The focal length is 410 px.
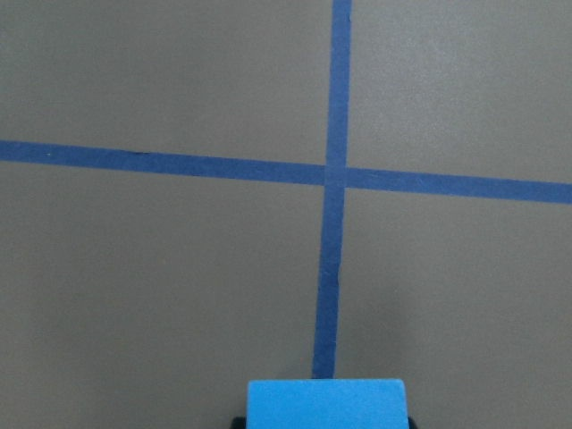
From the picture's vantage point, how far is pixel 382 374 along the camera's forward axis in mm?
184

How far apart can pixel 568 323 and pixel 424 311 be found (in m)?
0.07

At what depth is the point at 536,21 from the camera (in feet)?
0.70

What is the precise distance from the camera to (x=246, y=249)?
191 mm

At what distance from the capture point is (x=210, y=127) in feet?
0.66

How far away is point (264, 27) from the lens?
0.21 metres

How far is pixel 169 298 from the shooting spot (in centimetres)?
18.7

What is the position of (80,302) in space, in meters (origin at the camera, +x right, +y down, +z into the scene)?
(-0.093, 0.040, 0.186)

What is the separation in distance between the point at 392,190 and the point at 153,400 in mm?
144

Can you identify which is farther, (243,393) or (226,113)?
(226,113)

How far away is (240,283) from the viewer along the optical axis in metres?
0.19

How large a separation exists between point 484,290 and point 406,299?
1.46 inches

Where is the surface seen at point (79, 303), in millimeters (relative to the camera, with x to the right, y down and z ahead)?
(-93, 41, 186)

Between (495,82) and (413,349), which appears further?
(495,82)

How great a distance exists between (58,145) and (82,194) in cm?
2.8

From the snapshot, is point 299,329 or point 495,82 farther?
point 495,82

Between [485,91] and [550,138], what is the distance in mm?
39

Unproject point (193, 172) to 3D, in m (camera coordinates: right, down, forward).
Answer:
(-0.044, -0.019, 0.197)

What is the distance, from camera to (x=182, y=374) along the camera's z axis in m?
0.18

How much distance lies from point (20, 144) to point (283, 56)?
0.14m

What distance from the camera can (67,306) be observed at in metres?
0.18
